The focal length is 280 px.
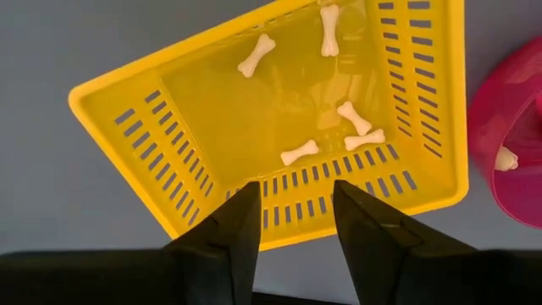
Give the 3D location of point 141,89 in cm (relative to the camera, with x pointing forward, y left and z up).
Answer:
(14.7, 6.9, 3.4)

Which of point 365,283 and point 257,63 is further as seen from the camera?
point 257,63

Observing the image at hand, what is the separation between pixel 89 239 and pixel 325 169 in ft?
0.676

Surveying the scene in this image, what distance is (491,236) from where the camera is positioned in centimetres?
21.6

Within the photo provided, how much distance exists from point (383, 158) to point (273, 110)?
0.073 m

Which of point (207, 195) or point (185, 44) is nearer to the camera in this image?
point (185, 44)

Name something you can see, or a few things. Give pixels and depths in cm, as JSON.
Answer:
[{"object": "yellow tray", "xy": [169, 169], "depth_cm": 15.8}]

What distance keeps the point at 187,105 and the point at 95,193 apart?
0.108m

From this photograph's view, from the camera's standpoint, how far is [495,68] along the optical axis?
15.4 centimetres

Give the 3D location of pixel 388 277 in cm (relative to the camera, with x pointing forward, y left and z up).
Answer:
(6.7, -2.8, -3.0)

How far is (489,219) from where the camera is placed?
0.208 metres

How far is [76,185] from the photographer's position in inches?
8.04

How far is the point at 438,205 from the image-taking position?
13.5 centimetres

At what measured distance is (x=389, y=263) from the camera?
2.60 inches

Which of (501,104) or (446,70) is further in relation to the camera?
(501,104)

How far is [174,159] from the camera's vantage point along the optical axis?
0.163 meters

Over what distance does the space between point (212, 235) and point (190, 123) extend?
0.405 feet

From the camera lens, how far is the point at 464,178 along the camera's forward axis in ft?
0.415
